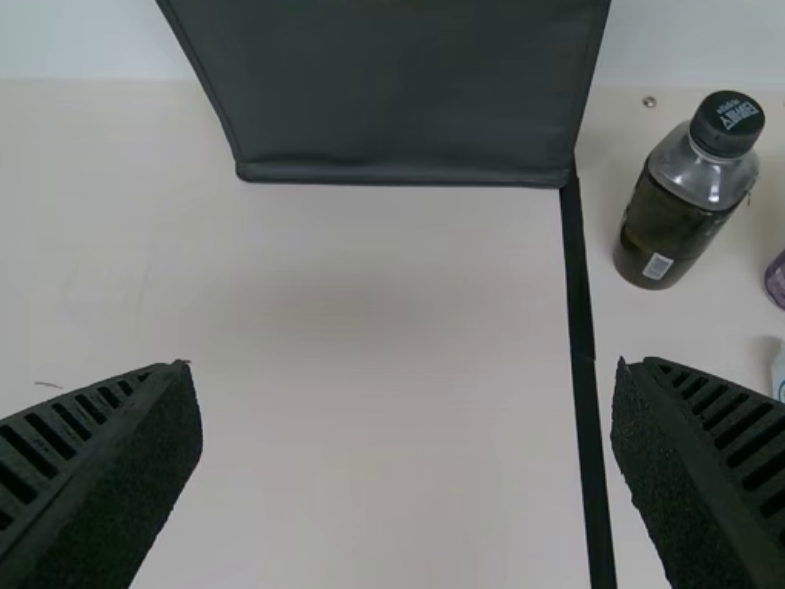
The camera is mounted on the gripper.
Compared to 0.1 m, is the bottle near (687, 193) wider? no
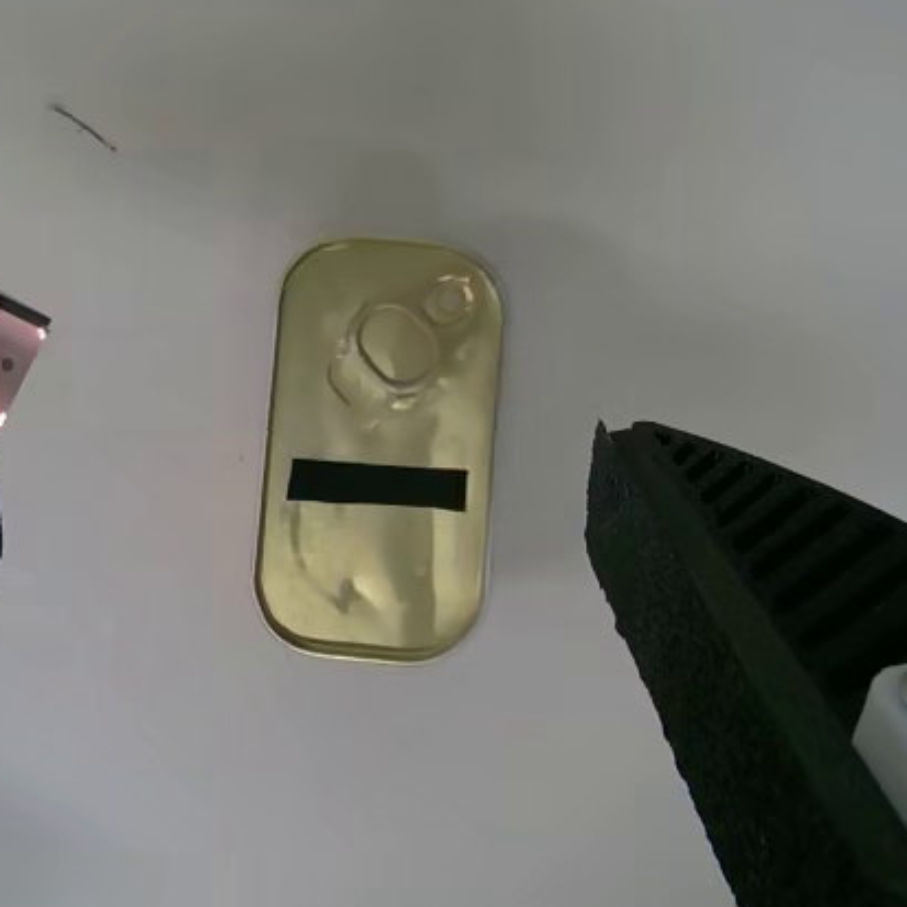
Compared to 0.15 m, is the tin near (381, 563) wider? no
